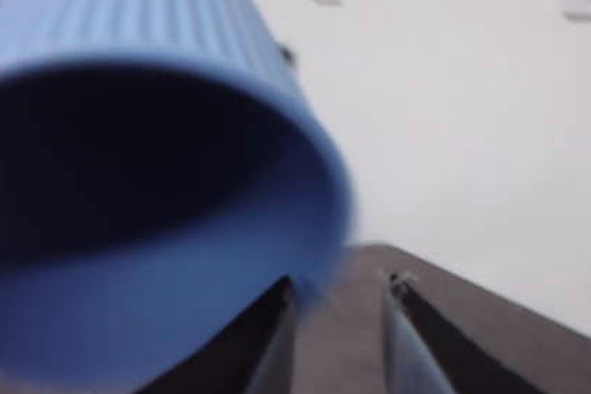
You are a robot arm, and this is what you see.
How far the fingers are from the ribbed blue cup, in metres? Format: JSON
Answer: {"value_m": 0.103}
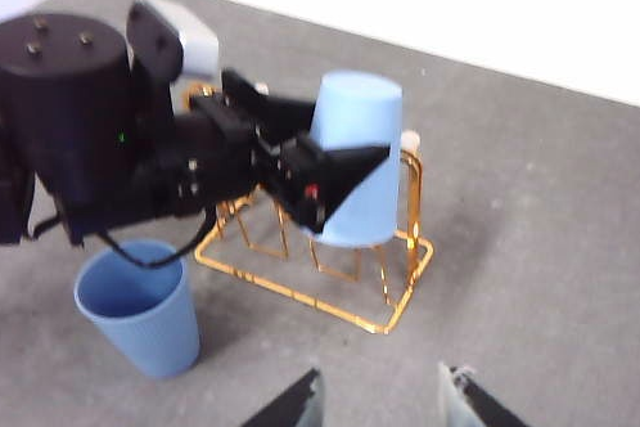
How far the fingers are from the ribbed blue cup at pixel <148, 323>, in metres? Format: JSON
Answer: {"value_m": 0.364}
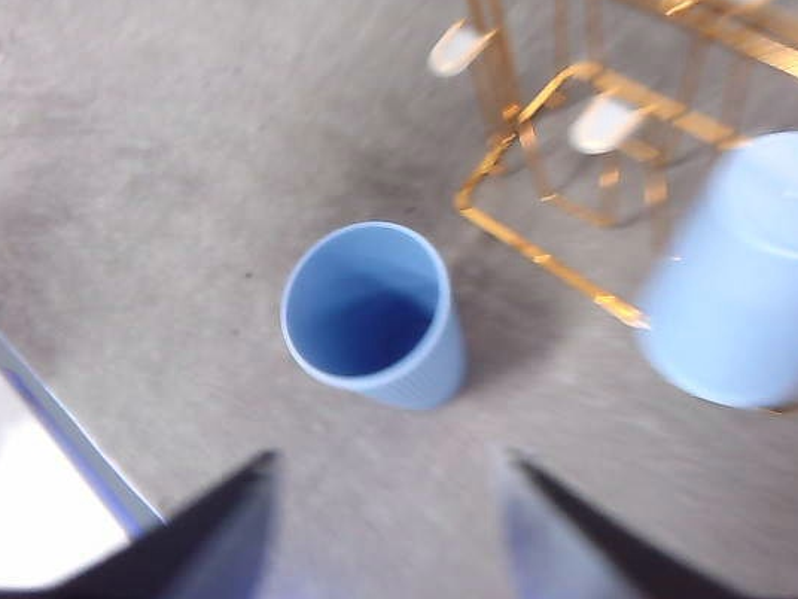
How far the fingers are from the ribbed blue cup at pixel <748, 301>, in metres? Format: JSON
Answer: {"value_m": 0.186}
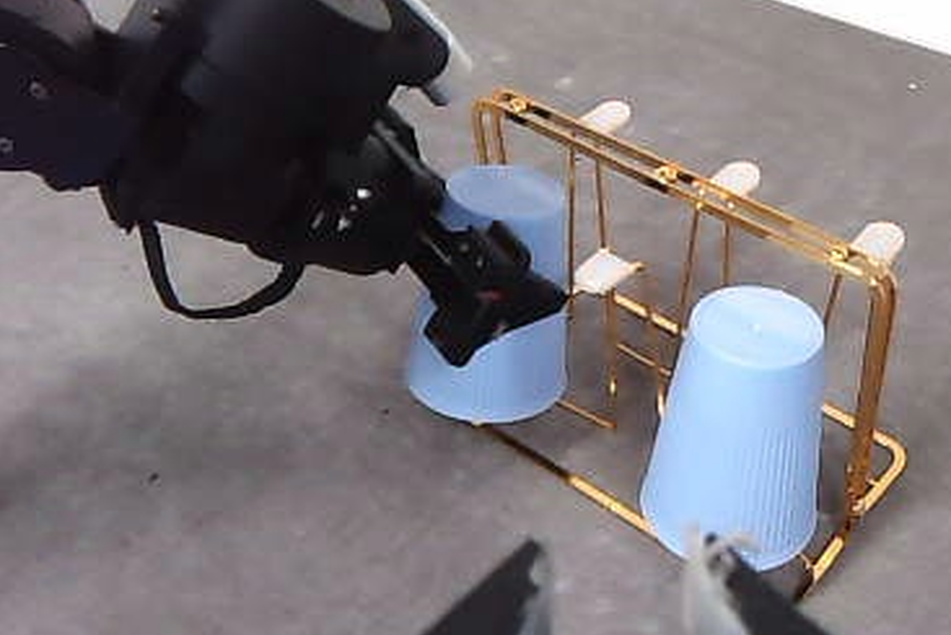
How far the fingers are from the ribbed blue cup at pixel <734, 454>, in metres? Format: JSON
Answer: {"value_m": 0.355}
